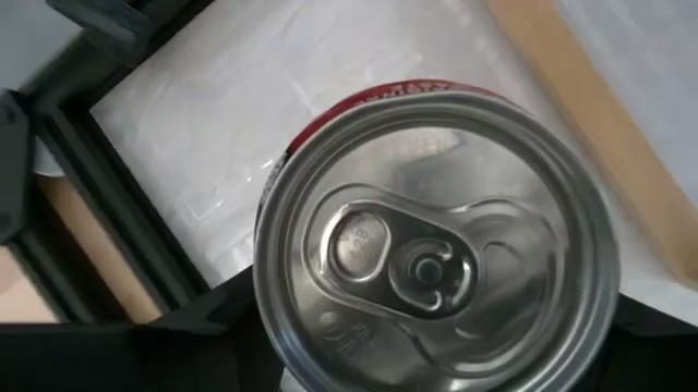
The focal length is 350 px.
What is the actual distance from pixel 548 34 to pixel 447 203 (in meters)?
0.14

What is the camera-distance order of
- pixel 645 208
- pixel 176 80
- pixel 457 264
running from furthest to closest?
pixel 176 80 > pixel 645 208 > pixel 457 264

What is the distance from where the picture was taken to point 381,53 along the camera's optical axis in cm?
17.2

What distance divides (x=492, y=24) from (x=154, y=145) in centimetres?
18.4

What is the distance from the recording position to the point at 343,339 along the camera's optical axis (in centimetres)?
6.2

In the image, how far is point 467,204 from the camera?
6.2 cm

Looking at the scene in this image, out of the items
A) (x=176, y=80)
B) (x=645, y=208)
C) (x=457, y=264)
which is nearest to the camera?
(x=457, y=264)

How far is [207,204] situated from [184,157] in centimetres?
2.8

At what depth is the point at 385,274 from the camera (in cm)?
6.1

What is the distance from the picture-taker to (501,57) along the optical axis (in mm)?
162

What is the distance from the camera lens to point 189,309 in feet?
0.22

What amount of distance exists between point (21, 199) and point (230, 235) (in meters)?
0.11

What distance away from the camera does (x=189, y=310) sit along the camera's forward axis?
0.215 ft

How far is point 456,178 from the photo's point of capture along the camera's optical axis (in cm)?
6.3

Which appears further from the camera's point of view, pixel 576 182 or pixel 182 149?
pixel 182 149

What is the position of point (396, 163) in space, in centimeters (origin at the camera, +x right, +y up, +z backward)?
(0.8, 0.6, -6.4)

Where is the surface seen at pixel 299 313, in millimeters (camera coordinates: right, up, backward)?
(-9, -20, -63)

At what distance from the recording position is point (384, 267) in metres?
0.06

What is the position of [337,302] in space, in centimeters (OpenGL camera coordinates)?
(-0.3, -1.8, -6.2)

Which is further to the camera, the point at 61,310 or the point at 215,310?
the point at 61,310

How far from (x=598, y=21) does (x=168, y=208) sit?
0.23m

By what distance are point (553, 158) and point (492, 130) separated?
0.45 inches

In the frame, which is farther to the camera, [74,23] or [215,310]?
[74,23]
